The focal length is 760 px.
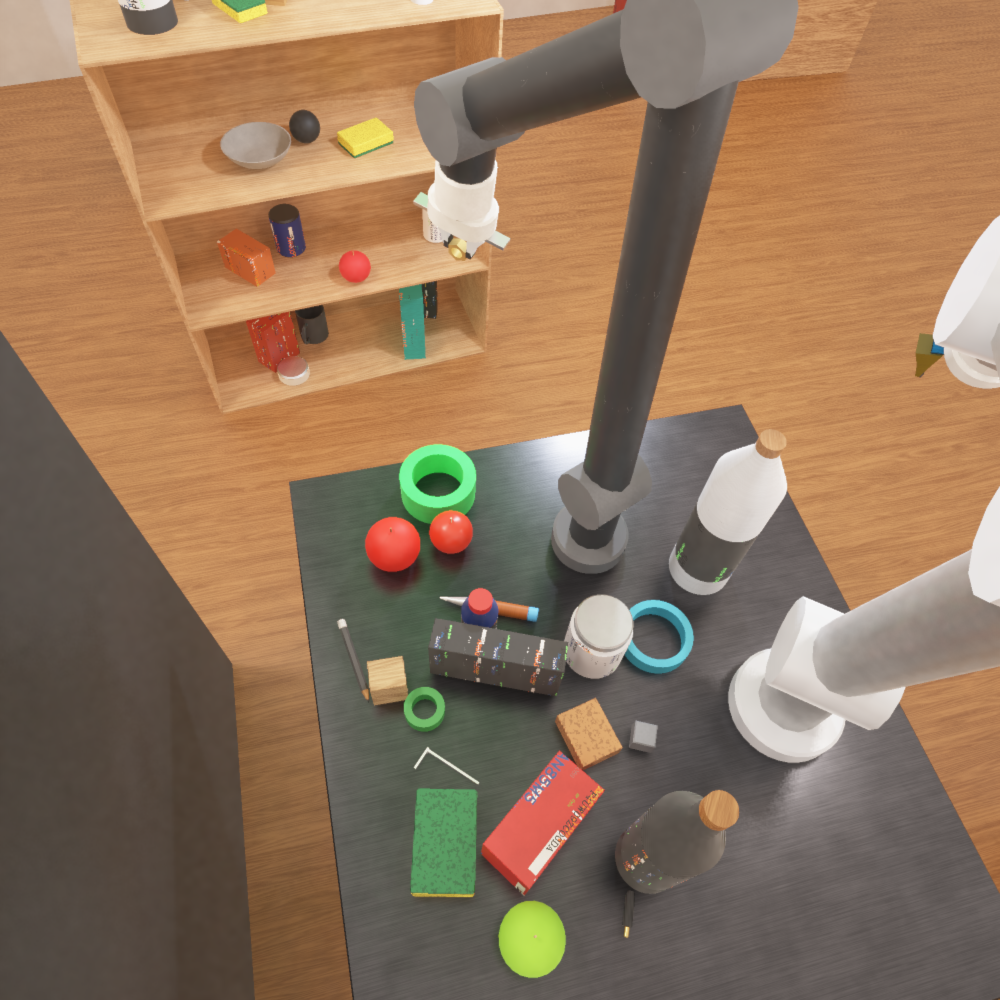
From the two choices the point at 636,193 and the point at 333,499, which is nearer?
the point at 636,193

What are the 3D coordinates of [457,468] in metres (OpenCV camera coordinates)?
(-0.064, -0.048, 1.155)

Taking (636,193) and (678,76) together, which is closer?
(678,76)

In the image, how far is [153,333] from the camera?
2.202m

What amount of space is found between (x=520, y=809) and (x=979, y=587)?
56.5 cm

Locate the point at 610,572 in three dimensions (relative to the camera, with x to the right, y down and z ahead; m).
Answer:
(0.160, 0.105, 1.107)

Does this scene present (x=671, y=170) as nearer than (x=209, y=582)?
Yes

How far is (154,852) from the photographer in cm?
100.3

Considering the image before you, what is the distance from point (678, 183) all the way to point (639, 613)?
2.000 feet

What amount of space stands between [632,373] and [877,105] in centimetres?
299.7

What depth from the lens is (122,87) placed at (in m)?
1.576

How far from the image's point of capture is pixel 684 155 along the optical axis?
0.593 metres

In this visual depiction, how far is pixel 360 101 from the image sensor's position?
5.816 feet

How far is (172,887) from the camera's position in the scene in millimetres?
1046

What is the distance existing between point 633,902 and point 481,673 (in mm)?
314

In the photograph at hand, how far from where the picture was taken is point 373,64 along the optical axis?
171.4cm

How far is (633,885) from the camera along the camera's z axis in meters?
0.876

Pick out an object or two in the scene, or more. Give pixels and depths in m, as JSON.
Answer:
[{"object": "bottle", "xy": [730, 514], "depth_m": 0.921}]
